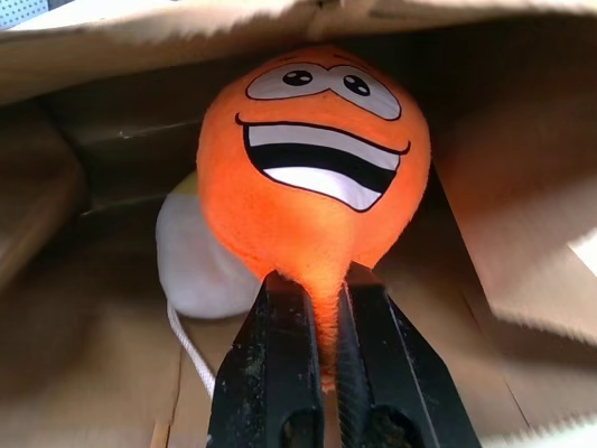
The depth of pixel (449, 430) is 5.9 centimetres.
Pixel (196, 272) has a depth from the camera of 14.5 centimetres.
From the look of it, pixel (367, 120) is 10.4 centimetres from the camera.
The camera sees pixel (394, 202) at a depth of 10.1 centimetres.
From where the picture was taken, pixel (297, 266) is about 8.6 centimetres away.
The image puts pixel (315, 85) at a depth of 10.9 centimetres.
